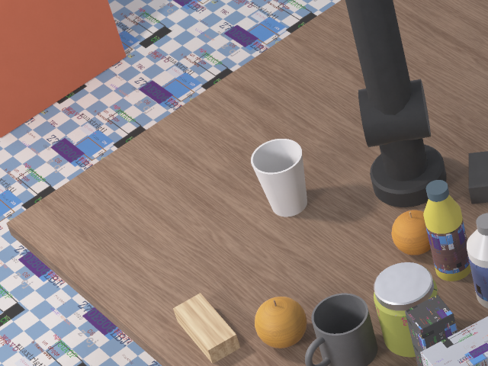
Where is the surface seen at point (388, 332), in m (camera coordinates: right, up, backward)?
(0.195, -0.202, -2.757)

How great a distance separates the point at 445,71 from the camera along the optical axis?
3.207 m

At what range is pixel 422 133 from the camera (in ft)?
9.570

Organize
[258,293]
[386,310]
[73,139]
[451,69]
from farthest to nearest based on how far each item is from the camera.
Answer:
[73,139] → [451,69] → [258,293] → [386,310]

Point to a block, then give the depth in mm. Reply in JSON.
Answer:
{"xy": [207, 328], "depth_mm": 2865}

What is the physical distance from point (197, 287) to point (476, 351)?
67.8cm

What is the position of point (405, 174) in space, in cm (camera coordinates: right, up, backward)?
(23.5, 1.3, -297.9)

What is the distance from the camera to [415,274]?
2.741 metres

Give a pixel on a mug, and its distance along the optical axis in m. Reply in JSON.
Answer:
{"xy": [342, 332], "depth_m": 2.834}

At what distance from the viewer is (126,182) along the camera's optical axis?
3177 millimetres

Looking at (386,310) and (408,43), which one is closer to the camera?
(386,310)

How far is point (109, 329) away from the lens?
3.832m

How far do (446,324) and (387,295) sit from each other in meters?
0.180

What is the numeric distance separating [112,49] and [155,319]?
155.1cm

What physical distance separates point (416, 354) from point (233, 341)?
328 mm

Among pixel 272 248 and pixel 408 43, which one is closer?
pixel 272 248

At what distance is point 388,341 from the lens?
2774 mm

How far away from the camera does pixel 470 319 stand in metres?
2.805

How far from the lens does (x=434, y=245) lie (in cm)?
283.1
